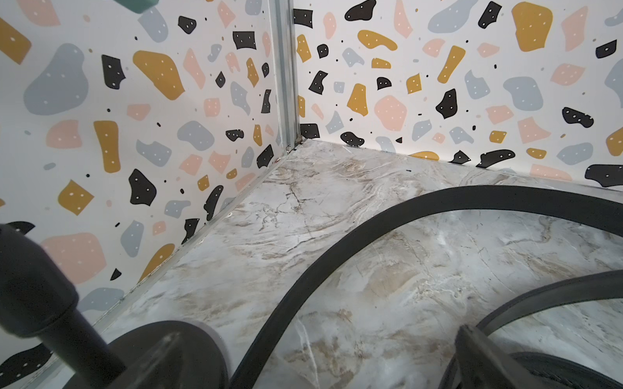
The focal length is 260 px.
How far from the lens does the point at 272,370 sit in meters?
0.198

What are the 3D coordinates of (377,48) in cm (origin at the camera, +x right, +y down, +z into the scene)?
(10.8, -22.4, 43.3)

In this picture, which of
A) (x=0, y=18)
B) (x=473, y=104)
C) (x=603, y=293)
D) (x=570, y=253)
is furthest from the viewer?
(x=473, y=104)

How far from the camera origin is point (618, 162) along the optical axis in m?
0.378

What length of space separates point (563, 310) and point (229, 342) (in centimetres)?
28.6

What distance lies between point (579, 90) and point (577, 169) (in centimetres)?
11.5

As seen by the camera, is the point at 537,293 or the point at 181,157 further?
the point at 181,157

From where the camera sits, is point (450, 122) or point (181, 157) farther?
point (450, 122)

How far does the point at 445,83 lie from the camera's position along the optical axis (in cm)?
42.0

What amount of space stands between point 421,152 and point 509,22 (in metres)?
0.206

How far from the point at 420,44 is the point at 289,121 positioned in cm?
26.2

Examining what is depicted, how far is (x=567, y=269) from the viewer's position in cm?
26.0

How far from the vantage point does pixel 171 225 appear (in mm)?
350

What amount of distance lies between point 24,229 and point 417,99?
1.669ft

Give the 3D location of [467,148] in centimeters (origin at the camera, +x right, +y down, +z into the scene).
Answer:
(26.8, -7.3, 45.2)

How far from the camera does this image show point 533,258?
10.80 inches

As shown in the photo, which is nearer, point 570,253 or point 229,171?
point 570,253

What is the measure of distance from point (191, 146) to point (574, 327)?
434mm

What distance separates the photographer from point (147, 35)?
0.278m

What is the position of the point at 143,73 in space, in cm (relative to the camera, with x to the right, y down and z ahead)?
(-17.9, -12.2, 28.2)

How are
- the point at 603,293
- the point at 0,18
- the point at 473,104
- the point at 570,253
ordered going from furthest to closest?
the point at 473,104 → the point at 570,253 → the point at 603,293 → the point at 0,18

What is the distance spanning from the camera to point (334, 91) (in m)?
0.498

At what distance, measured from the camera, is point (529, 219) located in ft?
1.054
